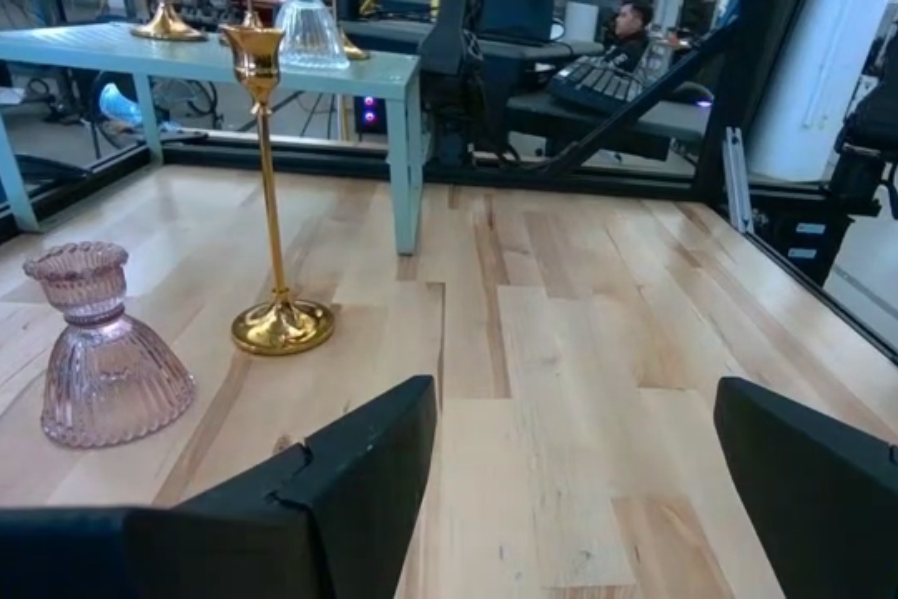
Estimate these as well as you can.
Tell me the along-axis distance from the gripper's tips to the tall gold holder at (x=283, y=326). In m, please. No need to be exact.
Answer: Moving straight along its axis, the tool tip reaches the level of the tall gold holder at (x=283, y=326) after 0.22 m.
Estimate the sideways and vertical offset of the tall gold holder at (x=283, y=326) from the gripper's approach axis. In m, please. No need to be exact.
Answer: The sideways and vertical offset from the gripper's axis to the tall gold holder at (x=283, y=326) is 0.17 m left and 0.08 m down.
